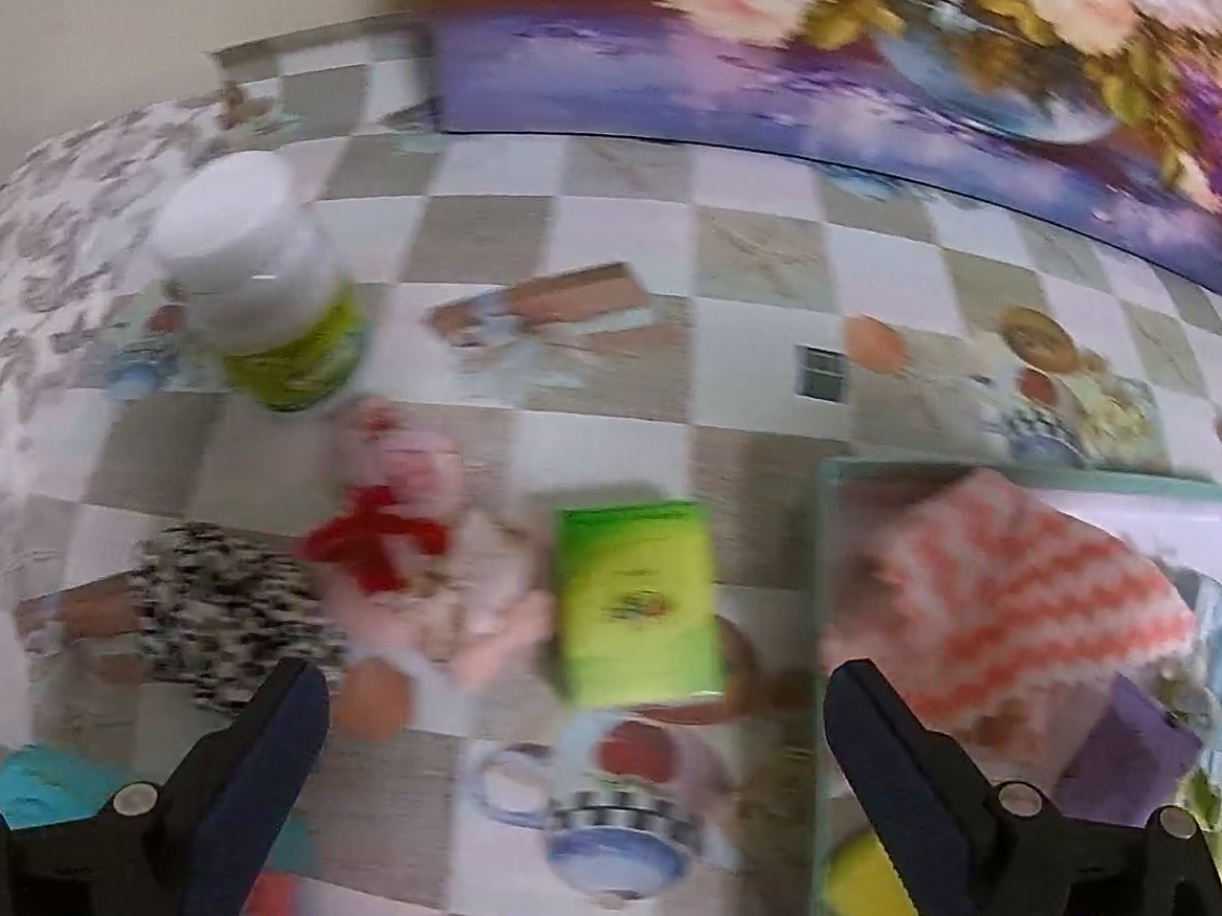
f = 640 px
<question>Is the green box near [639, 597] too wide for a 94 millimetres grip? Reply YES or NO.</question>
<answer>NO</answer>
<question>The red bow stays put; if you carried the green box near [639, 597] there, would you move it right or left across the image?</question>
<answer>left</answer>
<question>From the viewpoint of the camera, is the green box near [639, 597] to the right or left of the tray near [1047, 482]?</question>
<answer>left</answer>
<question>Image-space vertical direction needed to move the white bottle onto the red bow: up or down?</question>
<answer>down</answer>
